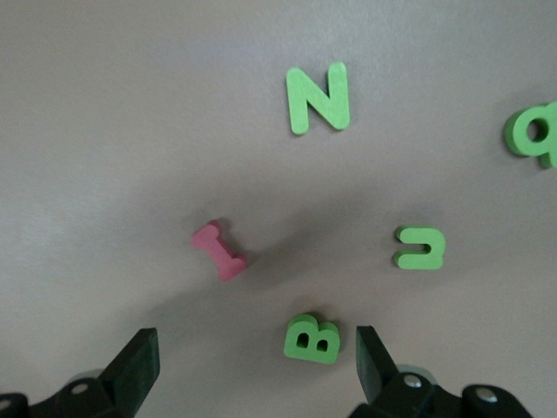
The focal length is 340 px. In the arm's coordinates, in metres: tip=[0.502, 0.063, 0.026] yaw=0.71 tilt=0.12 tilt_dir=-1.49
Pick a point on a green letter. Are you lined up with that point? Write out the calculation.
Green letter: at (332, 106)
Going straight down, the gripper lands at: (264, 300)
Gap right in the image ≈ 0.036 m
Gap up in the image ≈ 0.108 m
Image right, in the arm's axes = (cos(yaw), sin(yaw)) = (cos(0.71), sin(0.71)) = (0.758, 0.652)
Image up, in the arm's axes = (-sin(yaw), cos(yaw)) = (-0.652, 0.758)
Move = gap right × image right + gap up × image up = 0.036 × (0.758, 0.652) + 0.108 × (-0.652, 0.758) = (-0.043, 0.105) m
Goal = tip + move = (0.502, 0.063) + (-0.043, 0.105) = (0.459, 0.168) m
Distance to move = √((-0.043)² + 0.105²) = 0.113 m
Lined up (within 0.02 m)? 0.113 ≥ 0.02, so no
